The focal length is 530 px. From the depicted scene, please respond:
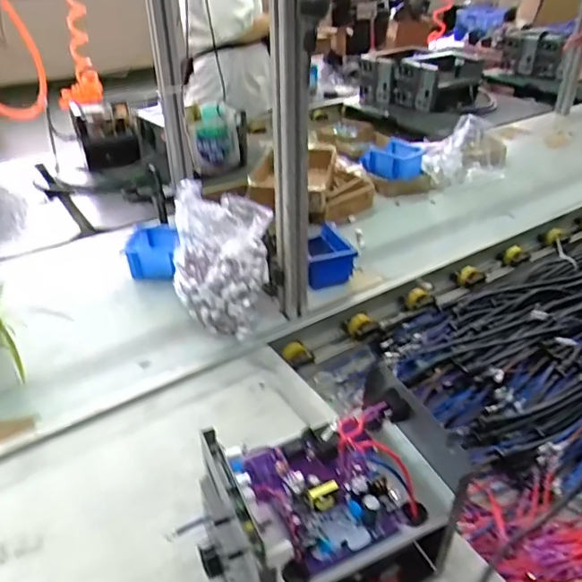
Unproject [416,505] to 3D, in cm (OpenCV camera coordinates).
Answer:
(11.5, 19.6, 48.4)

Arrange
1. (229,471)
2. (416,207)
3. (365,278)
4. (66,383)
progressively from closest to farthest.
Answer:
(229,471), (66,383), (365,278), (416,207)

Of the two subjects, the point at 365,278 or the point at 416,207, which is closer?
the point at 365,278

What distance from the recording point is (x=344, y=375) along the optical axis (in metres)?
0.903

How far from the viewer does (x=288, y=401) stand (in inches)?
30.83

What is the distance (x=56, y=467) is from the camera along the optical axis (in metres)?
0.681

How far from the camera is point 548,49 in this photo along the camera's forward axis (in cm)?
219.7

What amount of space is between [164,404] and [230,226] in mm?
311

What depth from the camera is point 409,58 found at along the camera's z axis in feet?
6.798

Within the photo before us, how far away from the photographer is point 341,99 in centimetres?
215.5

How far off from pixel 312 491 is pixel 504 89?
8.287ft

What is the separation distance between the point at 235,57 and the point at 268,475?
67.70 inches

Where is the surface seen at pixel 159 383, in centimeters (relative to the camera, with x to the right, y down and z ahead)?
(-20.3, 14.3, 81.6)

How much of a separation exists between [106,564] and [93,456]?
0.495ft

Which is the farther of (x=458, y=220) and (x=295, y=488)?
(x=458, y=220)

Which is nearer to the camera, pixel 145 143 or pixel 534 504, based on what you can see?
pixel 534 504

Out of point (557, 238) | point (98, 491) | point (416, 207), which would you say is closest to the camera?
point (98, 491)

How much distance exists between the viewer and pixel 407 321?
1047 mm

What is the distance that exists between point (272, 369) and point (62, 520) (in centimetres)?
35.5

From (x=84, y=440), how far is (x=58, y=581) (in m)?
0.186

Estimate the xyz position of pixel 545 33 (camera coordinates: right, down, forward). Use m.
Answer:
(1.057, -1.069, 2.194)

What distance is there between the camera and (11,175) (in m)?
1.518

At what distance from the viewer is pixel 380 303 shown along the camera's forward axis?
40.39 inches
